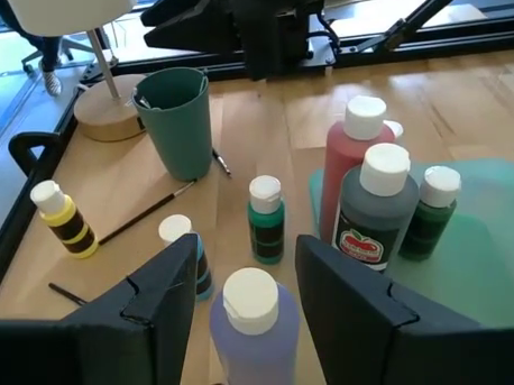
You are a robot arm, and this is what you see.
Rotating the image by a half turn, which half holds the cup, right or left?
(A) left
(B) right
(B) right
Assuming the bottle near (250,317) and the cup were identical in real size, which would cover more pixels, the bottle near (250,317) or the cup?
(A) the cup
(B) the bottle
(B) the bottle
